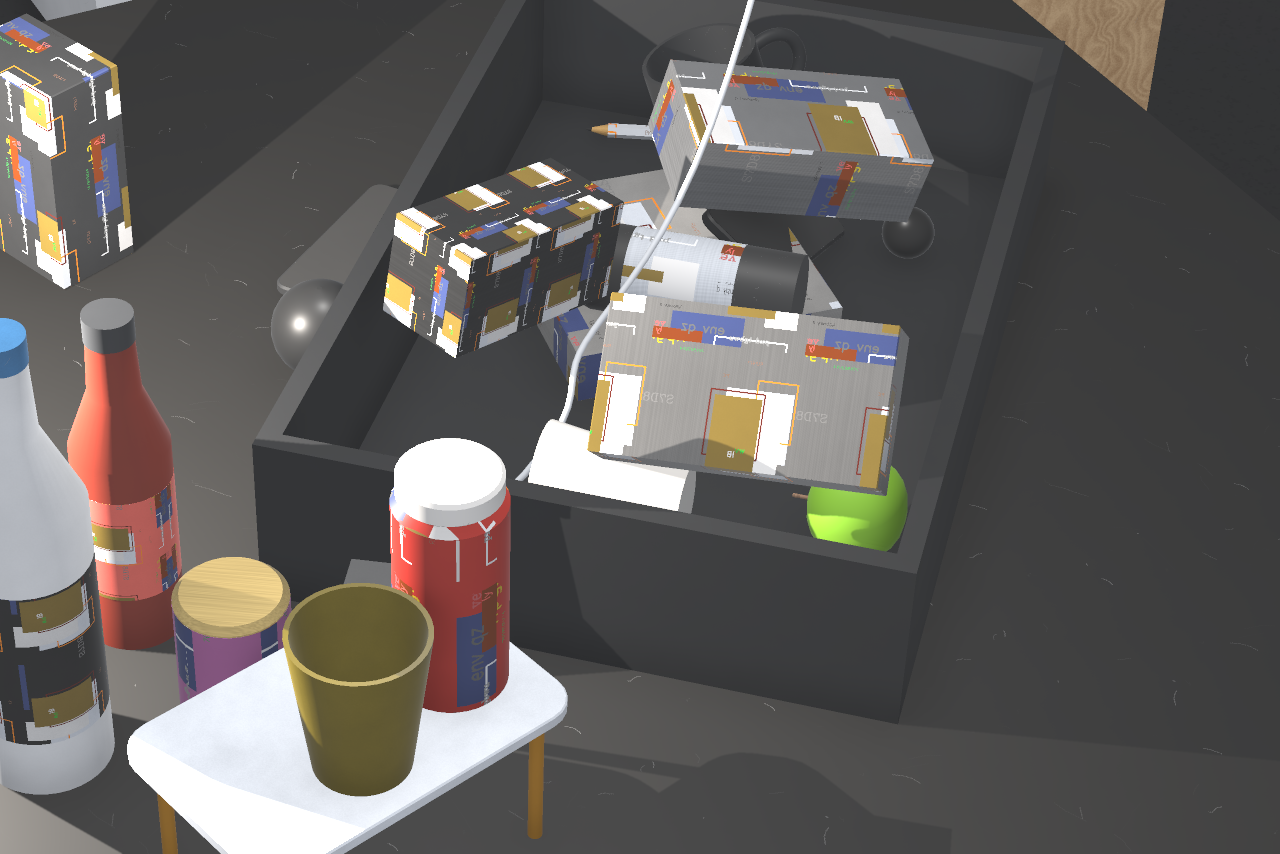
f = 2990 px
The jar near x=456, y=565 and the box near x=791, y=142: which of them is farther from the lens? box
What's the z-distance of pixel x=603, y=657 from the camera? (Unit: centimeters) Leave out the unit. 181
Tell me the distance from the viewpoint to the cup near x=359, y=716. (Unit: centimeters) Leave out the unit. 153
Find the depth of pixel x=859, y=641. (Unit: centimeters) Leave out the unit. 175
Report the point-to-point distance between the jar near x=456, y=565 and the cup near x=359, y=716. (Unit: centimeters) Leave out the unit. 9
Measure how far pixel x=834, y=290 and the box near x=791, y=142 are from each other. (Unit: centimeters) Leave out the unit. 13
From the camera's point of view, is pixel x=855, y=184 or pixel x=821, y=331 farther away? pixel x=855, y=184
